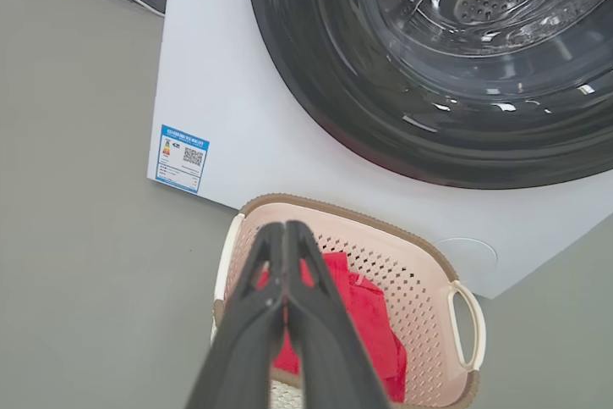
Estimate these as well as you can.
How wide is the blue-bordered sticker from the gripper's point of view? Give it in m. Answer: 0.074 m
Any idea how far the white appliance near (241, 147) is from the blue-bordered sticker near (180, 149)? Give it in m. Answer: 0.099 m
